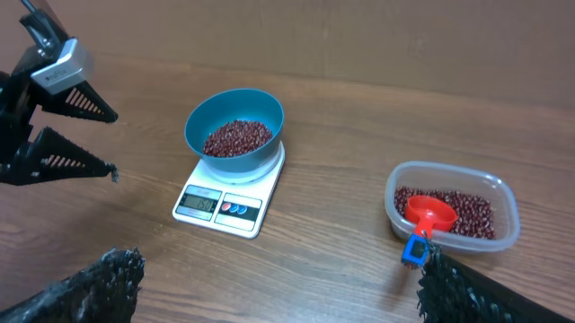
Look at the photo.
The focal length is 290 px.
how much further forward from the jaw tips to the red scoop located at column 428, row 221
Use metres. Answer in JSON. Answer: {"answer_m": 0.230}
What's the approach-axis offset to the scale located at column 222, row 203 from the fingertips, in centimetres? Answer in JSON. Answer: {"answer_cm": 33.7}
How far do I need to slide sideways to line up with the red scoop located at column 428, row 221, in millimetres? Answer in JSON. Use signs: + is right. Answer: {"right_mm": 179}
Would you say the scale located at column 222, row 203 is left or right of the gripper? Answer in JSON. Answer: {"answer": "left"}
